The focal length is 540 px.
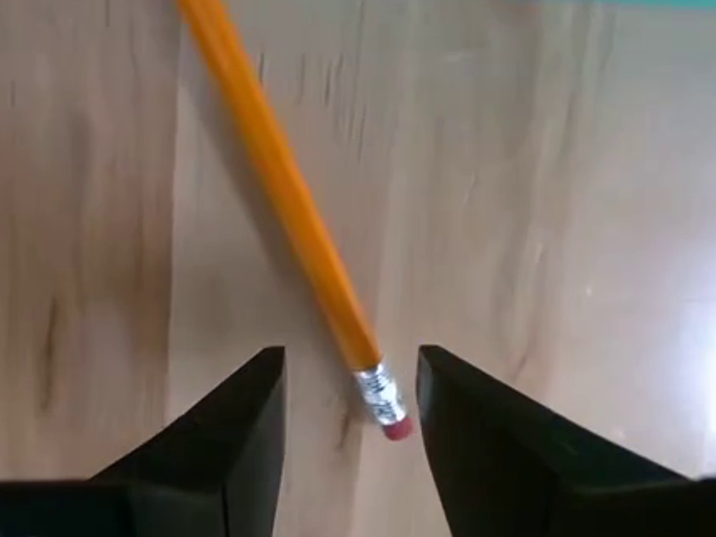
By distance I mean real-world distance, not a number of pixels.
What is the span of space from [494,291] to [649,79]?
59mm

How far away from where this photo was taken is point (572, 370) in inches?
5.52

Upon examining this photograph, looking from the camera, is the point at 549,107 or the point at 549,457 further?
the point at 549,107

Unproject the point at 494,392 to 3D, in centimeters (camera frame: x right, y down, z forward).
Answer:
(2.1, 1.9, 8.5)

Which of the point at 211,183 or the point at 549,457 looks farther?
the point at 211,183

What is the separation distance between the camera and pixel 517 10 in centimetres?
11.8

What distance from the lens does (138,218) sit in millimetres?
109

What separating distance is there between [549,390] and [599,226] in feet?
0.138

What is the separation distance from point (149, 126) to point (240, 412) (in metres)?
0.064

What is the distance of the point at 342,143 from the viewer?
11.6 centimetres

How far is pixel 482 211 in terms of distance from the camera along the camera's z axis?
12.6 cm

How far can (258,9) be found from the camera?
0.107 metres

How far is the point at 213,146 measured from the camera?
4.34 inches

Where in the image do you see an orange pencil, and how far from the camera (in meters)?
[271, 184], 0.106 meters

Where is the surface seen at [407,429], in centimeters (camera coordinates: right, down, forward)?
(1.1, 3.8, 12.8)

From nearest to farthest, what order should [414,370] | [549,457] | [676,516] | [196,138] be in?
[676,516], [549,457], [196,138], [414,370]

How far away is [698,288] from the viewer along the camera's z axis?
0.472 ft

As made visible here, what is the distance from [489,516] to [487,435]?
0.011 metres
